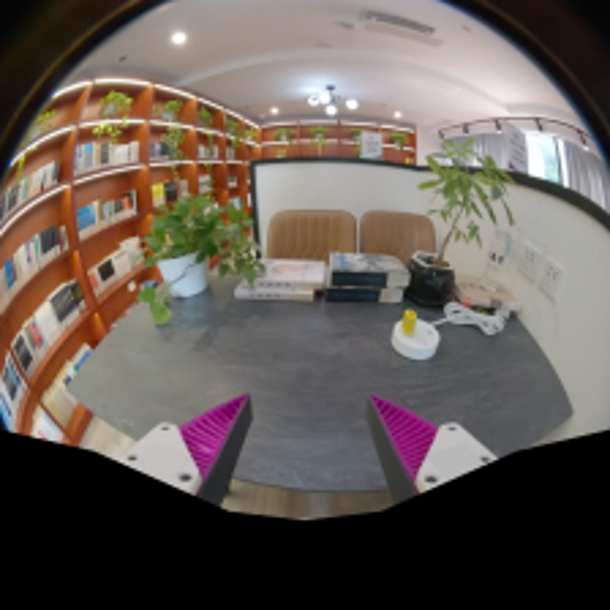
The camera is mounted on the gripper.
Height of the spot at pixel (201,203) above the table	10.4 inches
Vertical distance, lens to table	12.3 inches
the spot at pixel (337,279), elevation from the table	2.4 inches
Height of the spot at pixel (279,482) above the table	0.0 inches
